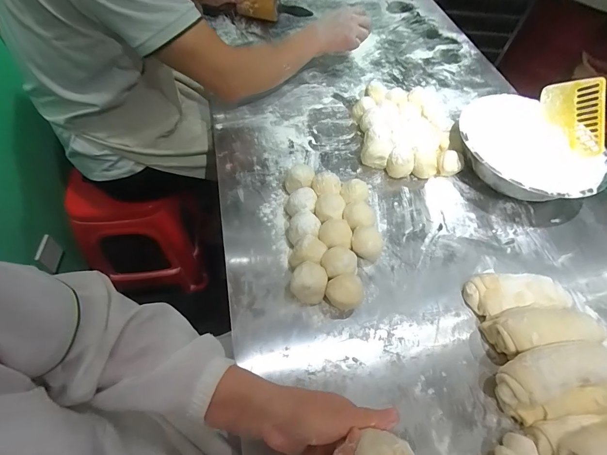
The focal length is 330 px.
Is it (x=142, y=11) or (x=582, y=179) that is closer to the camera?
(x=142, y=11)

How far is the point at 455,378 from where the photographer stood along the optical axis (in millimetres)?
465

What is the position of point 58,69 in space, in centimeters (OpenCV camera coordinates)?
(-46.2, -29.8, 62.1)

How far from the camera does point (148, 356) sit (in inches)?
12.79

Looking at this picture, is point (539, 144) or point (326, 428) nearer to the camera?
point (326, 428)

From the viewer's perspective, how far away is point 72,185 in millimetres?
875

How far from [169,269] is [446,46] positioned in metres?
1.14

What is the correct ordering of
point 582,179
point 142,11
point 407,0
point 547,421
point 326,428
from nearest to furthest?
point 326,428
point 547,421
point 142,11
point 582,179
point 407,0

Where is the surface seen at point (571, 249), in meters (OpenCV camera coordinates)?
(0.490, 0.040, 0.601)

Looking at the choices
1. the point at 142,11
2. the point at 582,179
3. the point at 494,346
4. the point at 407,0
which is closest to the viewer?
the point at 494,346

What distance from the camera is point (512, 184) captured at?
0.59 meters

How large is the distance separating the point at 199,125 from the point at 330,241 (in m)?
0.55

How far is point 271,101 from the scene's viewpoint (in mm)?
781

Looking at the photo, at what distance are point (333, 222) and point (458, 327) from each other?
25.1cm

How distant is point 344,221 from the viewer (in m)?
0.55

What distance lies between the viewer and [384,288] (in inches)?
20.88

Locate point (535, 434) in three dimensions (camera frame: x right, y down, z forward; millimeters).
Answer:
(290, 260, 413)

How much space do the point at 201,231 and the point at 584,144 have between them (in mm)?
1092

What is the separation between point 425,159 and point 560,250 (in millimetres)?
291

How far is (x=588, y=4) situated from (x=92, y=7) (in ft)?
6.42

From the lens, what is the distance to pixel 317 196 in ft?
1.94

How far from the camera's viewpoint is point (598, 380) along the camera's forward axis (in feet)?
1.36
